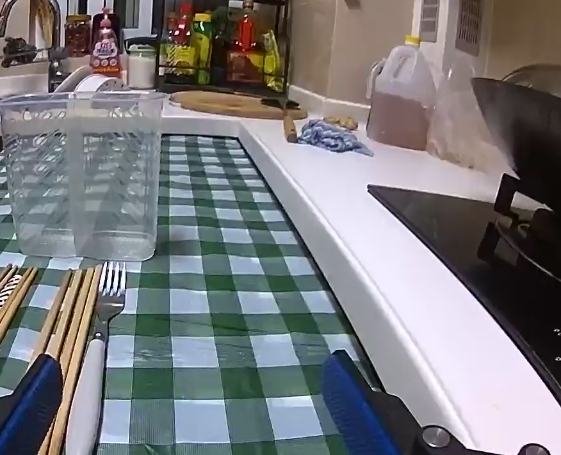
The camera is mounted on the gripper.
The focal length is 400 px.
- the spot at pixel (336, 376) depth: 4.4 inches
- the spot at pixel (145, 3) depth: 47.3 inches
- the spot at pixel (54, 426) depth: 6.8 inches
